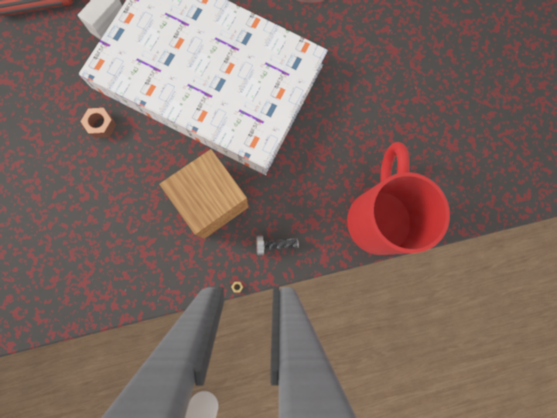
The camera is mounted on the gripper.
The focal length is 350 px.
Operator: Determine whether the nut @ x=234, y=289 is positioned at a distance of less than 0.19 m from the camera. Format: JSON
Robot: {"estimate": false}
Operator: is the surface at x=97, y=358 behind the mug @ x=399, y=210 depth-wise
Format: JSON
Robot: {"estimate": true}
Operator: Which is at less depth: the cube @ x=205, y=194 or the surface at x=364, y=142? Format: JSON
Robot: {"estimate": "cube @ x=205, y=194"}
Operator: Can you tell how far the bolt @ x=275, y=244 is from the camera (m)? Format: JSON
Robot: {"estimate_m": 0.344}
